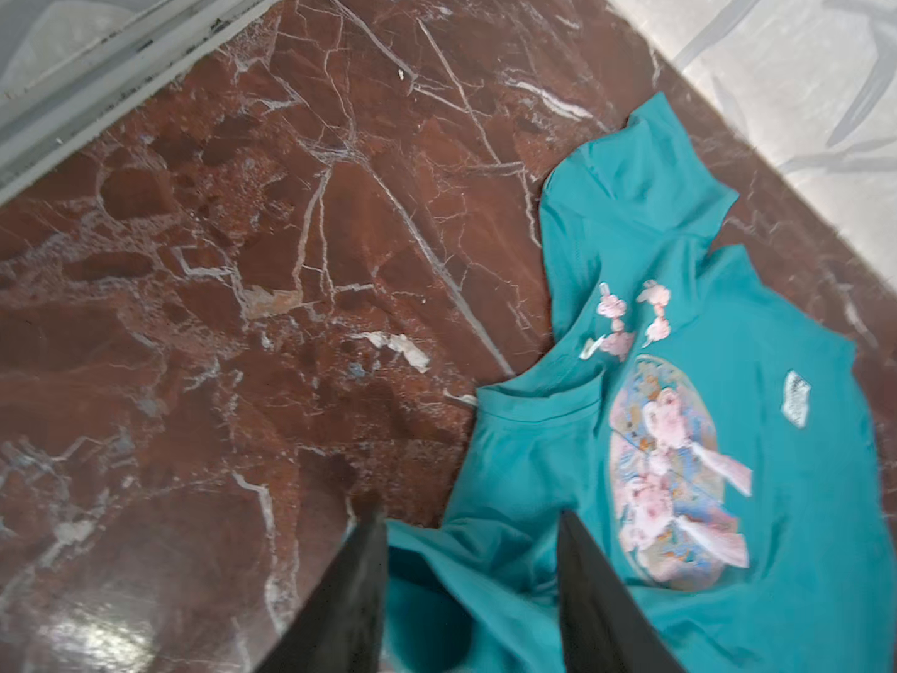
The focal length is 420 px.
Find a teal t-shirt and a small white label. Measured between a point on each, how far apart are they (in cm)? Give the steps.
Teal t-shirt: at (687, 419), depth ≈ 37.7 cm
Small white label: at (796, 388), depth ≈ 45.1 cm
Difference across the image ≈ 15.5 cm
Depth difference = 45.1 − 37.7 = 7.4 cm
Distance = √(difference across the image² + depth difference²) = √(15.5² + 7.4²) = 17.2 cm
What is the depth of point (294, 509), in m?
0.240
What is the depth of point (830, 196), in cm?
58.7
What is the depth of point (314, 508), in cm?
24.4
